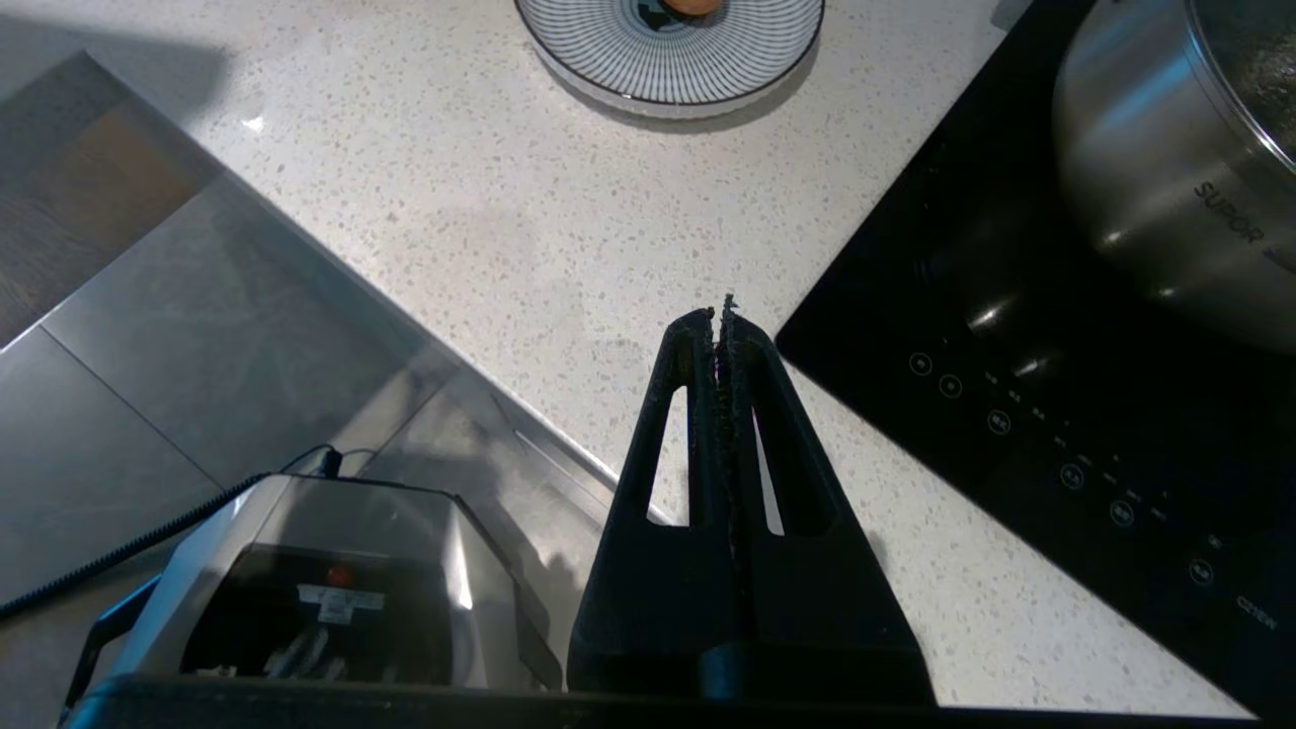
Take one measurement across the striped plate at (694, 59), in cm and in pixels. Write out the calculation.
Physical size ≈ 14.3 cm
Edge pixels: (543, 59), (802, 59)
Size in pixels = 802 − 543 = 259 px
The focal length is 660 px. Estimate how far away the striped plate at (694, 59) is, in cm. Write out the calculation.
Depth = focal length × physical size ÷ size in pixels = 660 × 14.3 ÷ 259 = 36.4 cm
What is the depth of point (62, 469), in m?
1.089
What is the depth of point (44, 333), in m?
1.157
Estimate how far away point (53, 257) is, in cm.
120.2
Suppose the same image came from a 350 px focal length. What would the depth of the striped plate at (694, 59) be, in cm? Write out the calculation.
Depth = focal length × physical size ÷ size in pixels = 350 × 14.3 ÷ 259 = 19.3 cm
